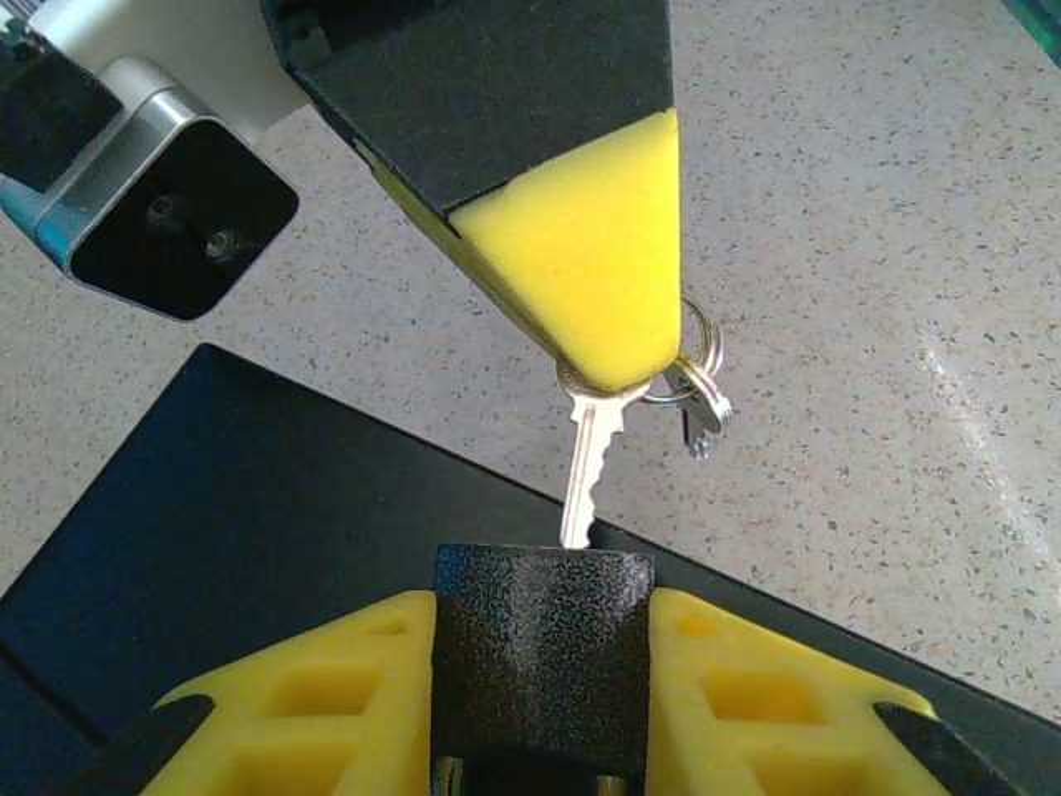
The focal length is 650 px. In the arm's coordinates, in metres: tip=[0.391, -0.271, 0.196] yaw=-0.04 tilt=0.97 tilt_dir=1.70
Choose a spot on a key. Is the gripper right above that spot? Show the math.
Key: at (581, 473)
Going straight down, the gripper lands at: (539, 634)
Error right in the image: about 0.007 m
Error up in the image: about 0.023 m
Image right, in the arm's axes = (cos(yaw), sin(yaw)) = (cos(-0.04), sin(-0.04)) = (0.999, -0.040)
Image up, in the arm's axes = (-sin(yaw), cos(yaw)) = (0.040, 0.999)
Move = error right * image right + error up * image up = 0.007 * (0.999, -0.040) + 0.023 * (0.040, 0.999) = (0.008, 0.023) m
New position = tip + move = (0.391, -0.271) + (0.008, 0.023) = (0.399, -0.248) m
Distance to move = sqrt(0.008^2 + 0.023^2) = 0.024 m
Lined up (within 0.02 m)? 0.024 >= 0.02, so no
